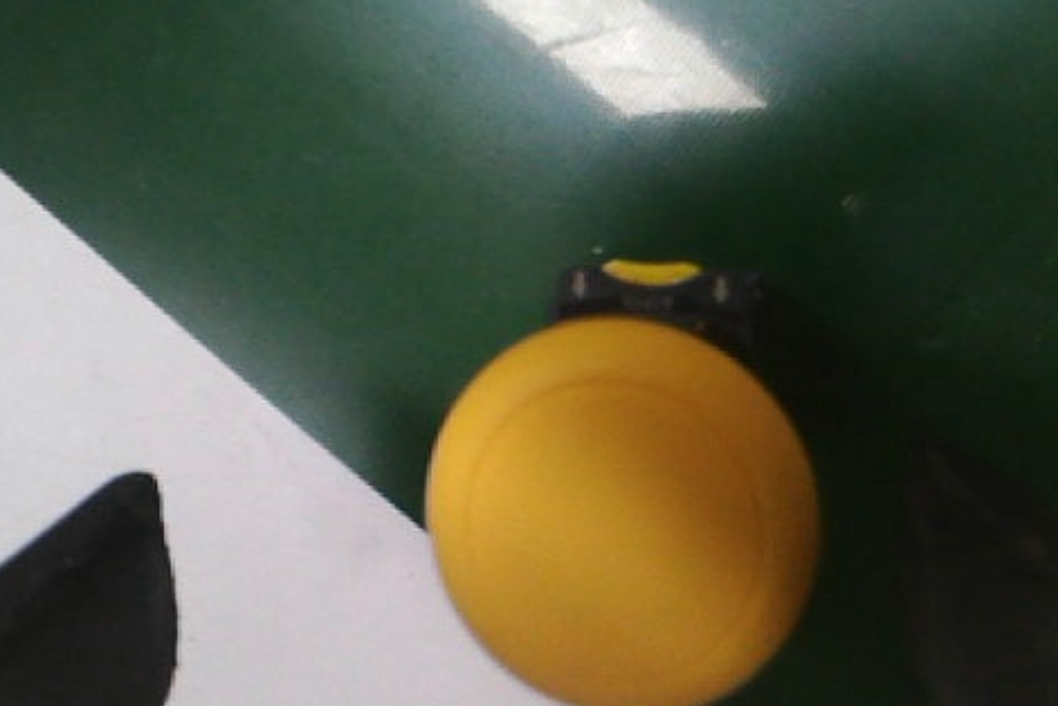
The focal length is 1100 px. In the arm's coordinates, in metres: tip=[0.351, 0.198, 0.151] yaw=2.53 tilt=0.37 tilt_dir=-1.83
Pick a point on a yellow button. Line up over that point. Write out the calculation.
Yellow button: at (623, 511)
Going straight down, the gripper lands at: (551, 547)
Offset right in the image ≈ 0.008 m
Offset up in the image ≈ 0.007 m
Image right, in the arm's axes = (cos(yaw), sin(yaw)) = (cos(2.53), sin(2.53)) = (-0.819, 0.574)
Image up, in the arm's axes = (-sin(yaw), cos(yaw)) = (-0.574, -0.819)
Move = offset right × image right + offset up × image up = 0.008 × (-0.819, 0.574) + 0.007 × (-0.574, -0.819) = (-0.011, -0.001) m
New position = tip + move = (0.351, 0.198) + (-0.011, -0.001) = (0.340, 0.197) m
Length of the move = √((-0.011)² + (-0.001)²) = 0.011 m
Already lined up (within 0.02 m)? 0.011 < 0.02, so yes
